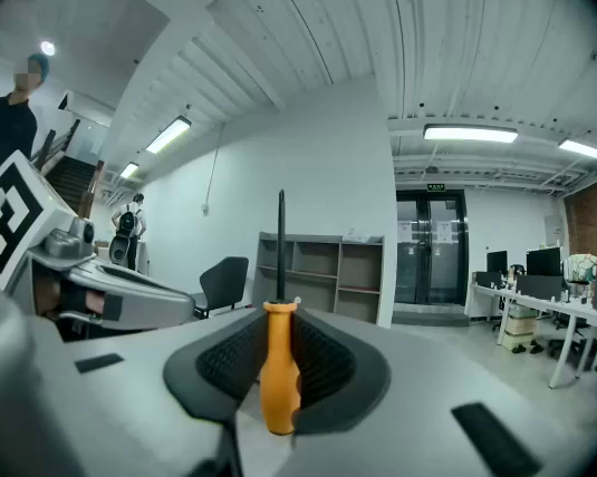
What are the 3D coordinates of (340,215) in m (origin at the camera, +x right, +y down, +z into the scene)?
(0.299, -0.159, 1.164)

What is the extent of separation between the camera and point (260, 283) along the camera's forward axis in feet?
4.267

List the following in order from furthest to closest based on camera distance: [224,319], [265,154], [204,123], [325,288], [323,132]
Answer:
[204,123]
[265,154]
[323,132]
[325,288]
[224,319]

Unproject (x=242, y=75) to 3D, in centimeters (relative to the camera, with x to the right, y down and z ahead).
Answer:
(-54.9, -170.8, 124.9)

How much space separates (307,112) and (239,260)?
4.950 ft

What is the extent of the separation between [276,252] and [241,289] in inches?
17.06

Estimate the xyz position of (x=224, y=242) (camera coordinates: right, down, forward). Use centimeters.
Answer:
(-75.1, 4.5, 162.0)

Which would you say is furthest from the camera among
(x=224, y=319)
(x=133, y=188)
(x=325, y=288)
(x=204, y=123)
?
(x=133, y=188)

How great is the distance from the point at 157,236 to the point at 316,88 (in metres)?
3.263

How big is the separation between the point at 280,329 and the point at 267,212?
138.3 centimetres

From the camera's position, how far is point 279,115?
1.528 meters

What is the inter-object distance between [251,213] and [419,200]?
3.542m

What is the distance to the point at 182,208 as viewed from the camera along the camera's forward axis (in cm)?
209.2

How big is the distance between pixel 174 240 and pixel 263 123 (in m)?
2.019

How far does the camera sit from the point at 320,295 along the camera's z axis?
3.817ft

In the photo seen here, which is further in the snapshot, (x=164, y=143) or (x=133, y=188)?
(x=133, y=188)

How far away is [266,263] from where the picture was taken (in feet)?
4.405

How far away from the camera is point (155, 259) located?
92.44 inches

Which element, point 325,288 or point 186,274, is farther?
point 186,274

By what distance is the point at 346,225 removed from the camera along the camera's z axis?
1.141 metres

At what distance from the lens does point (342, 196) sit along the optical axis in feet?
3.857

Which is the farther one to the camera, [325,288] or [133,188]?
[133,188]

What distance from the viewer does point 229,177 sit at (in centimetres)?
171.9
